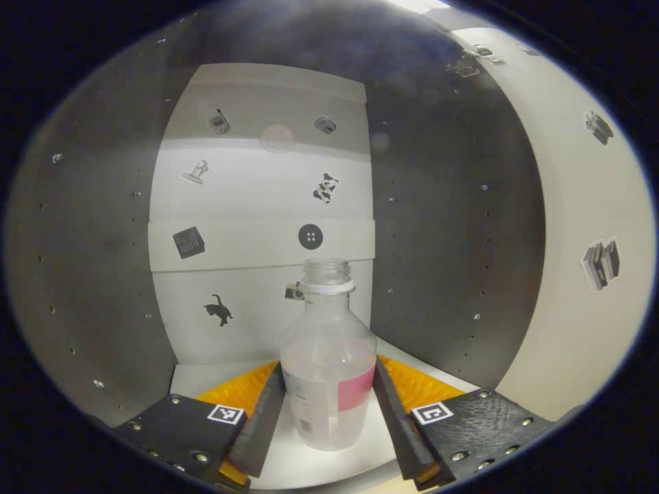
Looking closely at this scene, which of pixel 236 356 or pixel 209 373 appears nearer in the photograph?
pixel 209 373

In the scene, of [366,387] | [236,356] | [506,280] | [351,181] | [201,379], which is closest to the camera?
[366,387]

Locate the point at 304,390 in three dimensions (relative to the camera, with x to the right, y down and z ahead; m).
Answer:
(-0.015, 0.096, 0.103)

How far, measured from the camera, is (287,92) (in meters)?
0.321

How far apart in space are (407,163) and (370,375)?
32.6cm

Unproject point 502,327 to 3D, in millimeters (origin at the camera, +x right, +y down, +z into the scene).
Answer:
(193, 100, 172)

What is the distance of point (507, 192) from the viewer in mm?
169

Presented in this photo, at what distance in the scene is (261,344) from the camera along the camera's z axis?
12.64 inches

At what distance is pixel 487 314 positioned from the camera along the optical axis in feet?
0.642

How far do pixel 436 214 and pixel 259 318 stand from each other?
316mm

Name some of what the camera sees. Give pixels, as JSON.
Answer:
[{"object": "cabinet", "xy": [95, 274]}]

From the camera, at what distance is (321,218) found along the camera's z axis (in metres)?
0.359

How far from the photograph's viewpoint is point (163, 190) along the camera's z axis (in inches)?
9.71

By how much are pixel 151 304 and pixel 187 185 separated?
0.202 m

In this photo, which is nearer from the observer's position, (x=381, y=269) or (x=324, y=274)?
(x=324, y=274)

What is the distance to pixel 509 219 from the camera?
0.172 m

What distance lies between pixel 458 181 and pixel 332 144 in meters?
0.239

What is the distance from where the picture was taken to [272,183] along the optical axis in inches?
12.68
